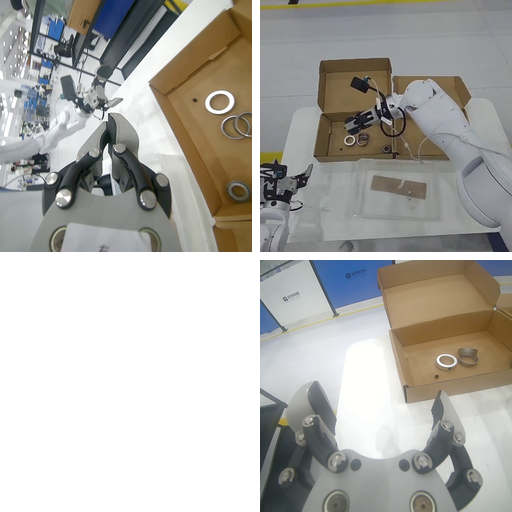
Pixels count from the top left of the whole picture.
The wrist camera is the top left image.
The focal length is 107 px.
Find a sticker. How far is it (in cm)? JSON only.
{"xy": [101, 238], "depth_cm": 4.4}
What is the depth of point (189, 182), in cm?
25.8
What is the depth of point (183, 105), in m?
0.28
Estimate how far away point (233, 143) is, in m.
0.21
